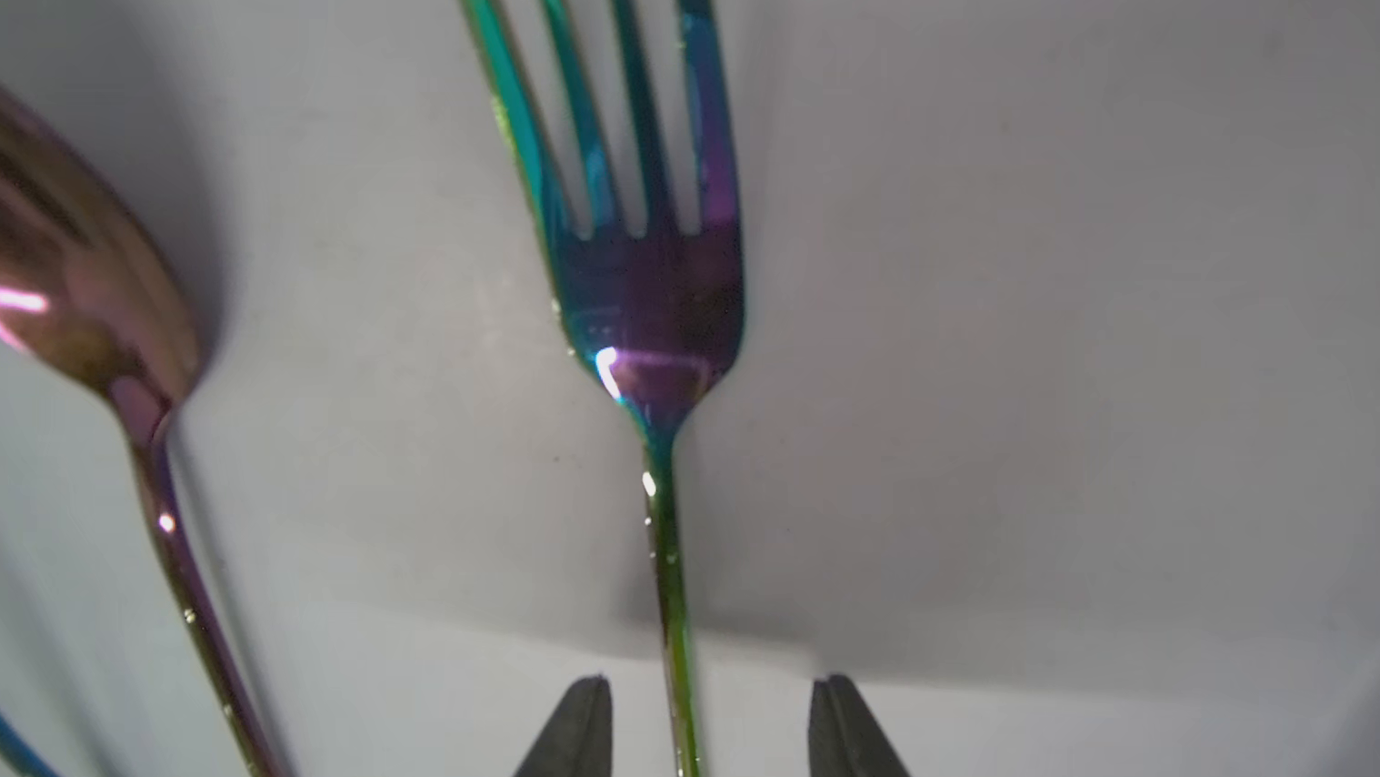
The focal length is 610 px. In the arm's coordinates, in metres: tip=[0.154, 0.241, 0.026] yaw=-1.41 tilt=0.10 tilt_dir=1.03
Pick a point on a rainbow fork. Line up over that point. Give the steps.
Rainbow fork: pixel (645, 289)
Spot straight below the gripper: (726, 665)
Error right in the image ≈ -0.010 m
Error up in the image ≈ 0.062 m
Image right, in the arm's axes = (cos(yaw), sin(yaw)) = (cos(-1.41), sin(-1.41)) = (0.160, -0.987)
Image up, in the arm's axes = (-sin(yaw), cos(yaw)) = (0.987, 0.160)
Move = error right × image right + error up × image up = -0.010 × (0.160, -0.987) + 0.062 × (0.987, 0.160) = (0.060, 0.020) m
New position = tip + move = (0.154, 0.241) + (0.060, 0.020) = (0.214, 0.261) m
Distance to move = √(0.060² + 0.020²) = 0.063 m
Lined up before moving (within 0.02 m)? 0.063 ≥ 0.02, so no
